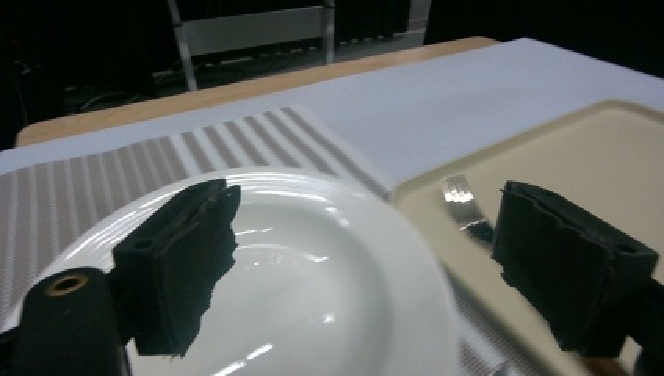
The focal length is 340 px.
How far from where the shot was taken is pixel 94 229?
0.661 ft

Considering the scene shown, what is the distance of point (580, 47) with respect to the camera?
35.88 inches

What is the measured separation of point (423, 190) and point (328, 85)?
0.759ft

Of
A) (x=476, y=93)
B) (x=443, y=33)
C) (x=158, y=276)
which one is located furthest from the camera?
(x=443, y=33)

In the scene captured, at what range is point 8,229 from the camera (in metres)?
0.245

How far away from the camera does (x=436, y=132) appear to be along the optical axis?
0.367m

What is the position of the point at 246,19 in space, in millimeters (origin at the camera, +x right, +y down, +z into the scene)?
(-389, -770, 1541)

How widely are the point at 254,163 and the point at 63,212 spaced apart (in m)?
0.151

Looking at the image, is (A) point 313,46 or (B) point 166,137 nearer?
(B) point 166,137

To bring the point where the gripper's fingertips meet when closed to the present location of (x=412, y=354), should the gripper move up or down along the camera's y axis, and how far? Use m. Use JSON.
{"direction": "down", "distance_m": 0.069}

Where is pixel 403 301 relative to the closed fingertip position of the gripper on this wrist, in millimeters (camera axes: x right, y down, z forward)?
(28, 52, 64)

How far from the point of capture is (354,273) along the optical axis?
20.5 centimetres

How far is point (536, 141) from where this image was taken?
350 mm

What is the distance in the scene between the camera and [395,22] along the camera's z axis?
239.3 cm

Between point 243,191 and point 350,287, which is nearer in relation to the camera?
point 350,287

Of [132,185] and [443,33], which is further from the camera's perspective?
[443,33]

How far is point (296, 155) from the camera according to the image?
1.065ft

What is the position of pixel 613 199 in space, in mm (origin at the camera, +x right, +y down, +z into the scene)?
(238, 9, 286)

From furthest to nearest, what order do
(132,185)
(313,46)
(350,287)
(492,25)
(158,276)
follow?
(313,46) > (492,25) > (132,185) > (350,287) > (158,276)

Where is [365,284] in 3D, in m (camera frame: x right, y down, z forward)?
(0.019, 0.055, 0.197)

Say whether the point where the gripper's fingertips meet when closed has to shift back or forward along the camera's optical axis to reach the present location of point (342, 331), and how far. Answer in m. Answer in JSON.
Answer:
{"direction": "forward", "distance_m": 0.072}

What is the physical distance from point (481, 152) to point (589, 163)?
0.364 ft

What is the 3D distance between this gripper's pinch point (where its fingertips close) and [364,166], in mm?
204

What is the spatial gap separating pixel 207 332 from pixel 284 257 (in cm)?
6.2

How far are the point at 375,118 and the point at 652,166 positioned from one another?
0.273 meters

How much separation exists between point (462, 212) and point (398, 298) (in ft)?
0.380

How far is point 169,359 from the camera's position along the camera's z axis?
0.175m
